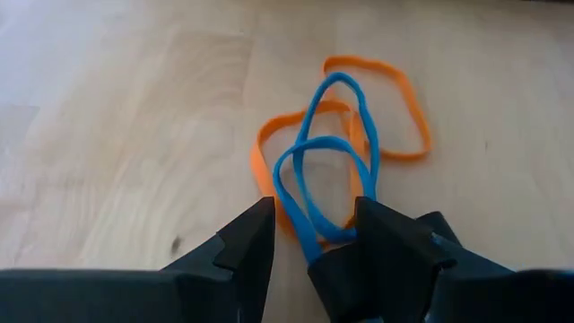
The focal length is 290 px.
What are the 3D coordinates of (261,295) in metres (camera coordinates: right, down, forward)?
(-0.008, 0.037, 0.083)

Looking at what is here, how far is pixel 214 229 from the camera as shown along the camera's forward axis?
0.114m

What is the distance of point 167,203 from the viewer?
4.67 inches

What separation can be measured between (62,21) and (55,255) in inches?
5.75

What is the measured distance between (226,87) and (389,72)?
8.9 cm

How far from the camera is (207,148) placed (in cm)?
13.2

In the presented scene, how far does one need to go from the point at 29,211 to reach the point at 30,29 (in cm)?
12.2

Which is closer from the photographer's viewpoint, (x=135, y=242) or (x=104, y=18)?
(x=135, y=242)

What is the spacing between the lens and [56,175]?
0.123 m

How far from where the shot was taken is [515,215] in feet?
0.394

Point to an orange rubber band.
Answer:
(377, 113)

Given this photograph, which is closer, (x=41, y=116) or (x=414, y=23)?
(x=41, y=116)

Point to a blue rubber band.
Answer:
[325,170]

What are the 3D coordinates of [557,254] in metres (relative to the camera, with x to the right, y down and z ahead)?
(0.105, 0.035, 0.113)

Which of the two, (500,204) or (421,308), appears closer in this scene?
(421,308)

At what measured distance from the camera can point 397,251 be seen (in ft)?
0.244

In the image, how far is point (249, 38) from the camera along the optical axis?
0.558ft

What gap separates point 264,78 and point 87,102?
8.9cm

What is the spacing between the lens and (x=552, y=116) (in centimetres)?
14.7
